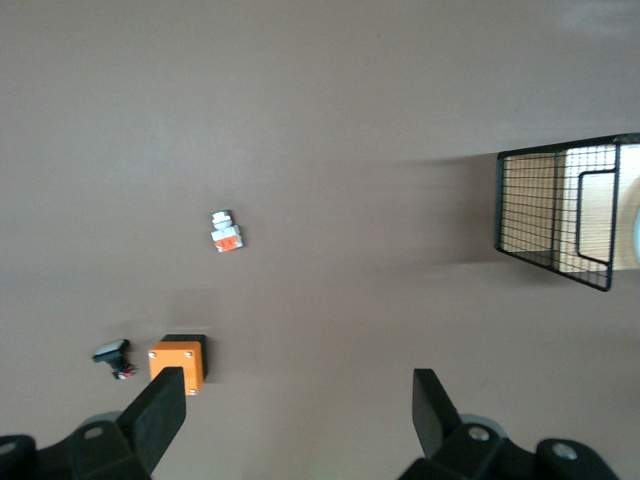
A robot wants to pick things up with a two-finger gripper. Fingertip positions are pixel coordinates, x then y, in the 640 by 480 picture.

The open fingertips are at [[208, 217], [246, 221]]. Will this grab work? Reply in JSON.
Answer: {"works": true}

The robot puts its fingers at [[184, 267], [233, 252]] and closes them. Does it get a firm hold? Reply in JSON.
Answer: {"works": false, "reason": "finger_hits_object"}

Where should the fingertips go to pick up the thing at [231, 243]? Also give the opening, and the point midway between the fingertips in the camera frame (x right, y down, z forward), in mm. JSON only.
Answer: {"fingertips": [[210, 235], [244, 224]], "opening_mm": 59, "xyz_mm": [-154, -23, 624]}

